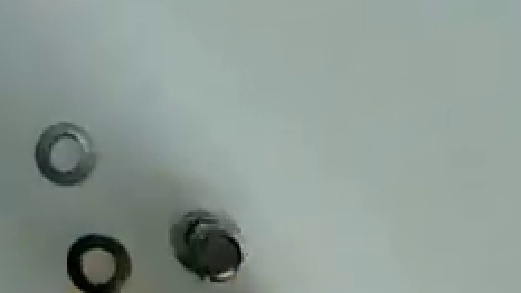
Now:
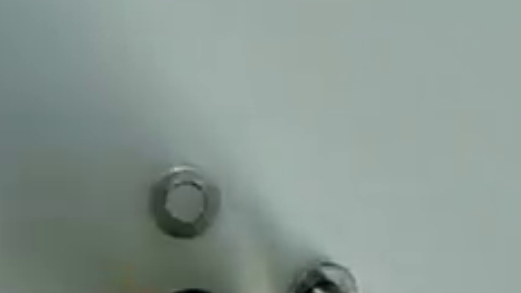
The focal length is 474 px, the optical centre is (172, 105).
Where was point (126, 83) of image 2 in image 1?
[15, 57]
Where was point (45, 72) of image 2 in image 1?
out of view
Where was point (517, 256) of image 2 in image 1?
[429, 185]
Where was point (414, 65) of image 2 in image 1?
[280, 8]
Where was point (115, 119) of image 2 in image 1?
[7, 88]
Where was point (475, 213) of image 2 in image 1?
[367, 143]
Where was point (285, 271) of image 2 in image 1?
[165, 210]
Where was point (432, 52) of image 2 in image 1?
out of view
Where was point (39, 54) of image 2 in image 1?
out of view
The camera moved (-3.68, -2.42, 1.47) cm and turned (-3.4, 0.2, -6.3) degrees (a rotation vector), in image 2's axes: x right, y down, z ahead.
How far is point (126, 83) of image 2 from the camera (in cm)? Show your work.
Match in image 1: (15, 57)
Lens distortion: too large to triangulate
Depth: about 13.3 cm
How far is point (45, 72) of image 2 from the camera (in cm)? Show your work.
Match in image 1: out of view, so can't triangulate
Depth: about 13.4 cm
